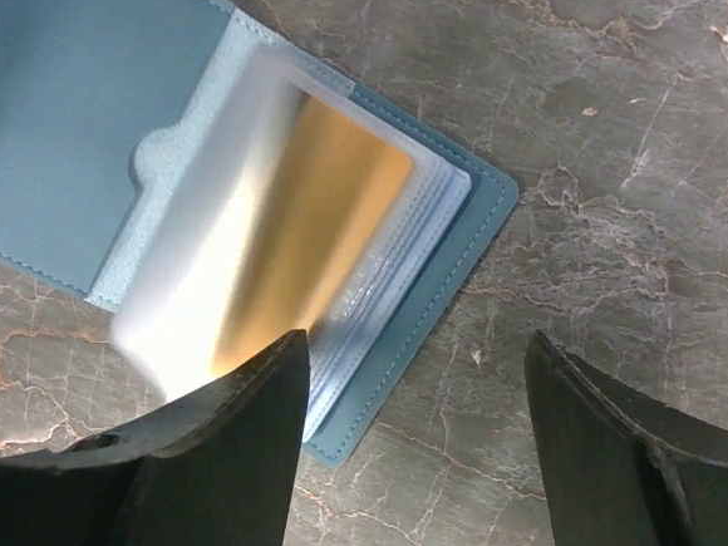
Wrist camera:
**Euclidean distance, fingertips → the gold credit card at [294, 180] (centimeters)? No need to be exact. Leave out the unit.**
6

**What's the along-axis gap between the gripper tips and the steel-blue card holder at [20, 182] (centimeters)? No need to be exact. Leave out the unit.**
5

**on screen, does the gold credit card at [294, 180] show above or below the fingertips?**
above

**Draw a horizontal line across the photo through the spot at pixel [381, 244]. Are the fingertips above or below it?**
below

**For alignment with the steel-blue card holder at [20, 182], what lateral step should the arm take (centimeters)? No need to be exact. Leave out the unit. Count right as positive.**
-12

